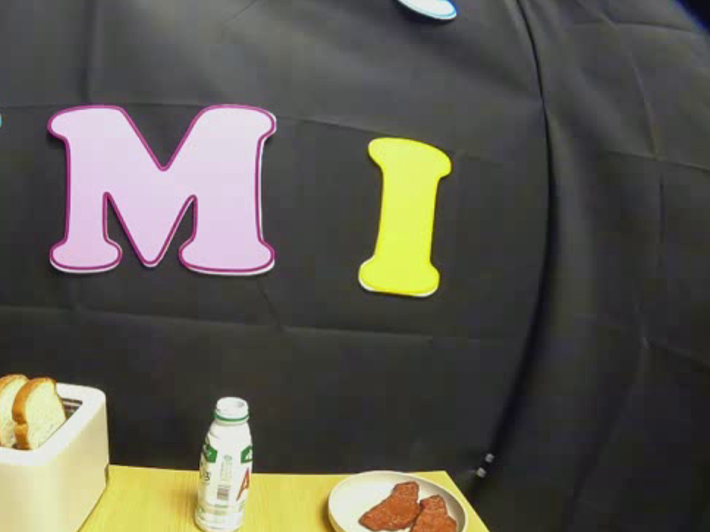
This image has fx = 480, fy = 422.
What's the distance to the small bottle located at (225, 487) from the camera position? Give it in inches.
19.3
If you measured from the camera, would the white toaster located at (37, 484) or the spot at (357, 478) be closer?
white toaster located at (37, 484)
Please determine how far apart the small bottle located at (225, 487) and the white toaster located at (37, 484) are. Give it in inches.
8.9
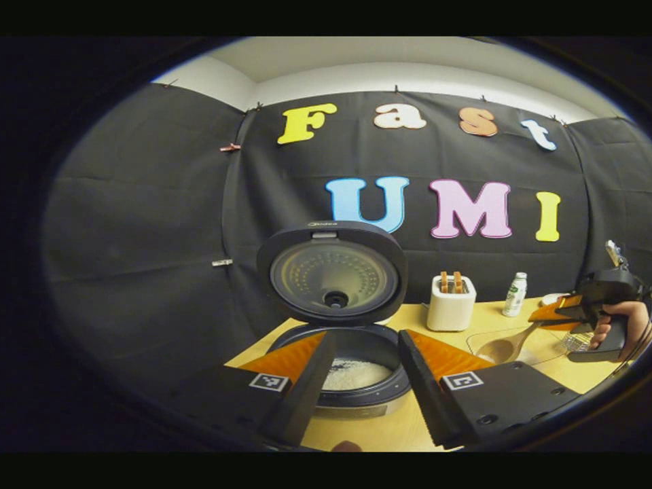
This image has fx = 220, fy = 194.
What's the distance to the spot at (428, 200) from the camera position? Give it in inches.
30.0
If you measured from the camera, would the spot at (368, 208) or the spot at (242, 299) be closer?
spot at (368, 208)
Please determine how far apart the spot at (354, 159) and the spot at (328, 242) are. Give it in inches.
25.7
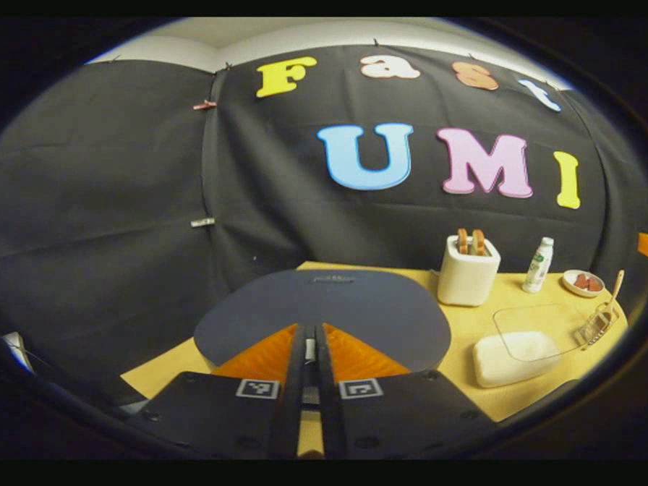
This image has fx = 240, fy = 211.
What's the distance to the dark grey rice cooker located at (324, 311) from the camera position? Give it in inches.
7.2
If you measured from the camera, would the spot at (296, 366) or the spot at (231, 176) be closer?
spot at (296, 366)
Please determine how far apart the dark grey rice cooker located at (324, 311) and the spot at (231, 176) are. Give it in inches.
34.2
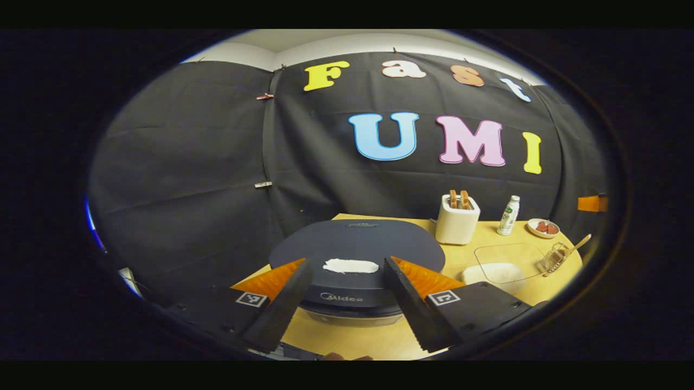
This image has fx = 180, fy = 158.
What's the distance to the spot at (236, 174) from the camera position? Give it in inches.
30.8
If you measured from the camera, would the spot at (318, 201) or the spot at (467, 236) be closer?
spot at (467, 236)
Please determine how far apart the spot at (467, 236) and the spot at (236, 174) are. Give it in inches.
42.7
